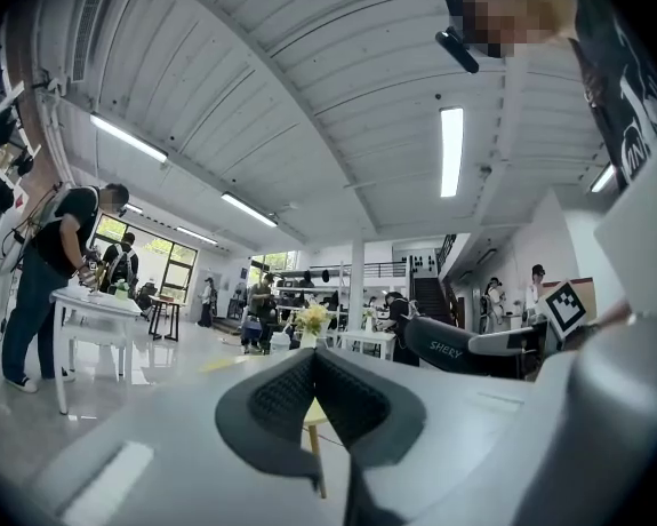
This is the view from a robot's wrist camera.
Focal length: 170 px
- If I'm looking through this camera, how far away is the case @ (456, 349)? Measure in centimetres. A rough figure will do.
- 22 centimetres.
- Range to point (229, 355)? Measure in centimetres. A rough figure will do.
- 277 centimetres.
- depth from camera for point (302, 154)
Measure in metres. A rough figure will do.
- 2.16 metres.
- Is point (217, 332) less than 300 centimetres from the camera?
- No.
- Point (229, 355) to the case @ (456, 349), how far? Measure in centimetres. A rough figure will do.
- 369 centimetres.
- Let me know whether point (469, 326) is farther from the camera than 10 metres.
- No.
